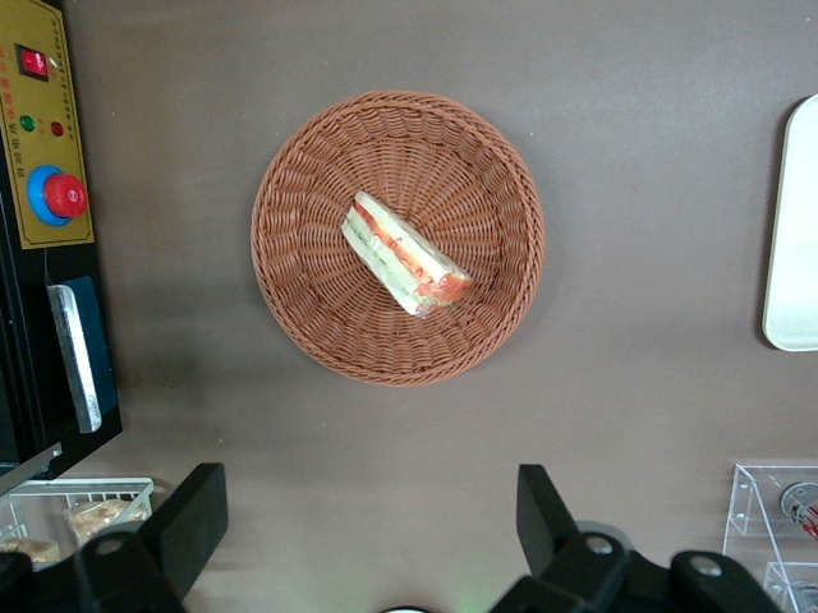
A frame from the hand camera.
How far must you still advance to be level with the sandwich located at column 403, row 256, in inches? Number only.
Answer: 11.8
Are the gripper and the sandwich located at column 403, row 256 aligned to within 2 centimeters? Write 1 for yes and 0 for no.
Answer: 0
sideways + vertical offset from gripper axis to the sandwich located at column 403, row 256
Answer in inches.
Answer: right by 0.2 / up by 2.2
